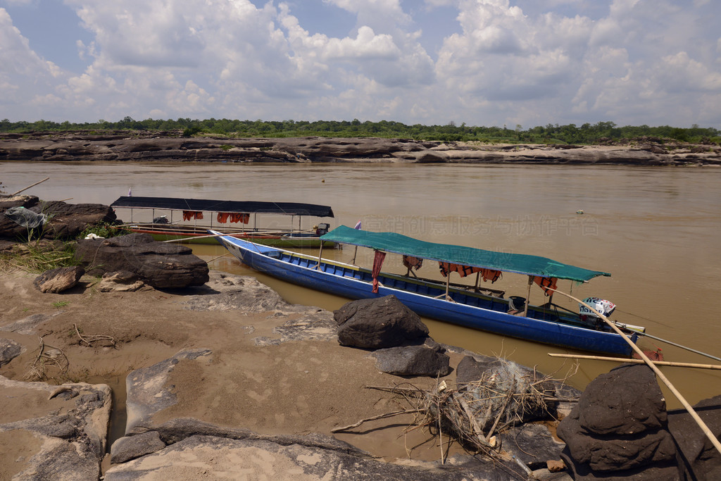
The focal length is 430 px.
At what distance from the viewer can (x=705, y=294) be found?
38.7ft

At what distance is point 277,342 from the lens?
25.9 feet

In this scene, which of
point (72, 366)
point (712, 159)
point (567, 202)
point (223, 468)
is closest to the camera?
point (223, 468)

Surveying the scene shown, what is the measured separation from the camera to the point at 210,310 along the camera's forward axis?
9.46 m

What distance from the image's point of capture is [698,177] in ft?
124

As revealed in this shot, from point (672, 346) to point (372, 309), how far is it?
6.72 metres

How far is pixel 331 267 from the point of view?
12.3m

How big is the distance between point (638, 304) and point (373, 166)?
35141 mm

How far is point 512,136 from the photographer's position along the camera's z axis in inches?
2864

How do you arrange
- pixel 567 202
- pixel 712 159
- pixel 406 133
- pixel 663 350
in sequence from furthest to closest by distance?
pixel 406 133 > pixel 712 159 > pixel 567 202 > pixel 663 350

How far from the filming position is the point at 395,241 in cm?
1066

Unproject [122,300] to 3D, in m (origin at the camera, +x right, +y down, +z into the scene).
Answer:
(-5.34, 1.34, 9.55)

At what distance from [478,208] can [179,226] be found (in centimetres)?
1513

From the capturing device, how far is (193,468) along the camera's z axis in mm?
4770

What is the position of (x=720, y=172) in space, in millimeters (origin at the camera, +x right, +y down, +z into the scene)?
(35288, -6692, 41812)

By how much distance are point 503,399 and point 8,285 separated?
1094cm

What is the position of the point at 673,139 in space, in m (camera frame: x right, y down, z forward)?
(43.50, -13.99, 59.31)

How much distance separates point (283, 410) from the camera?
239 inches

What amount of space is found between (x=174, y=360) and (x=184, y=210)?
1054 centimetres

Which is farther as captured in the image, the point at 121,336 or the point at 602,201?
the point at 602,201

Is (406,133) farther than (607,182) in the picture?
Yes

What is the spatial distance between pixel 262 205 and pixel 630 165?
1891 inches

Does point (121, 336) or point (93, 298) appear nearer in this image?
point (121, 336)
